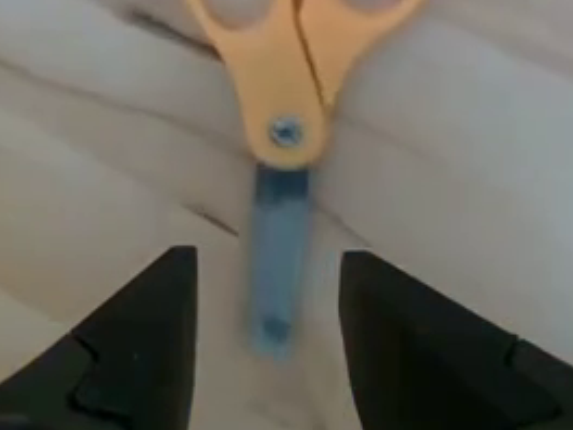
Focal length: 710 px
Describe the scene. A pair of closed scissors with light orange handles lies on a pale surface with dark streaks that looks like wood. The blades point toward the bottom of the view, between two dark gripper fingers. The image is rather blurry.
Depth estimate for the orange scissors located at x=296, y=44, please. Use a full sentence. The camera is separated from the orange scissors located at x=296, y=44 by 15.1 cm.
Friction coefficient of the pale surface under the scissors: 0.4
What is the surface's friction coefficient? The surface's friction coefficient is 0.4.
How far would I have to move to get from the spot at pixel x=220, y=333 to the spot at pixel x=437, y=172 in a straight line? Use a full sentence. The distance of the spot at pixel x=220, y=333 from the spot at pixel x=437, y=172 is about 6.5 cm.
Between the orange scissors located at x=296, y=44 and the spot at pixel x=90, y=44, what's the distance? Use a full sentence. The estimated distance from the spot at pixel x=90, y=44 to the orange scissors located at x=296, y=44 is 4.9 cm.
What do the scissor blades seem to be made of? The blades seem to be made of metal.
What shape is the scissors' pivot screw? The pivot screw is round.
